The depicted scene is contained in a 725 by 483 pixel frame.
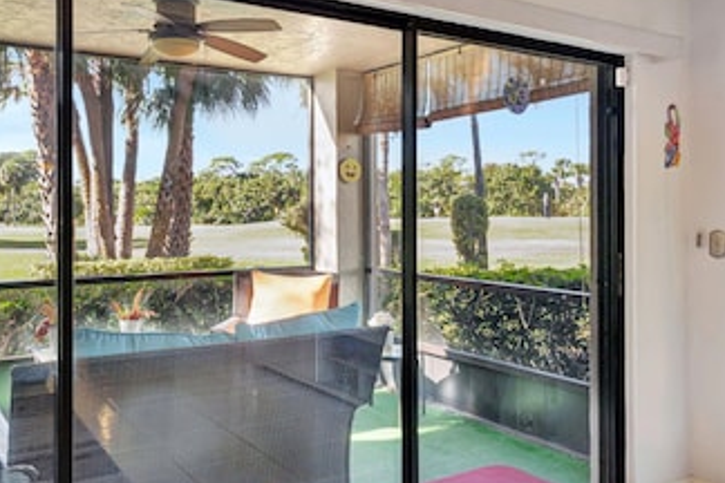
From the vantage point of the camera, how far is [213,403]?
7.20ft

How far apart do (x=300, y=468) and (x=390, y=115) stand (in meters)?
1.37

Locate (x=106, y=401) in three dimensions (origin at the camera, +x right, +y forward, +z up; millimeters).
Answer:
(-797, 1975, -490)

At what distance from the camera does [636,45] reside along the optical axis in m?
3.10

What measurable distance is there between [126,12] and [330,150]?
0.89 m

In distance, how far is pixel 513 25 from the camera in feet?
8.77

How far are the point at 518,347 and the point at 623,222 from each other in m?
0.85

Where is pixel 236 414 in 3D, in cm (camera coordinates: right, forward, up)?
(-44, 225, -59)

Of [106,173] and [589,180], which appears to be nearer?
[106,173]

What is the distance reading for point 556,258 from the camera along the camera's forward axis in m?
3.20

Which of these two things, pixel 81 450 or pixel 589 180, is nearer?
pixel 81 450

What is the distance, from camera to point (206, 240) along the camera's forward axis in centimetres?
217

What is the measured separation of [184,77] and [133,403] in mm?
1061

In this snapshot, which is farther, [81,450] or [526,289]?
[526,289]

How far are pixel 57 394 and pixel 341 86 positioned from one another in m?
1.45

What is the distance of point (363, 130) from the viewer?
251cm

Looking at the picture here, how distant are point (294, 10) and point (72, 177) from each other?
3.18 feet

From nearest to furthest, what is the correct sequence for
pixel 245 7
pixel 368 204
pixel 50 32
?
pixel 50 32
pixel 245 7
pixel 368 204

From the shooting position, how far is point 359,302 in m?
2.55

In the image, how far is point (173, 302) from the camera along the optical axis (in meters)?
2.10

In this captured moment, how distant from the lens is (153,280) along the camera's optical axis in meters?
2.06

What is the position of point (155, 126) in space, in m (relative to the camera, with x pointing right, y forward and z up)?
(-0.67, 2.02, 0.37)

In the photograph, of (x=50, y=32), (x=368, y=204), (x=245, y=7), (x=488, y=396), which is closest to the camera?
(x=50, y=32)
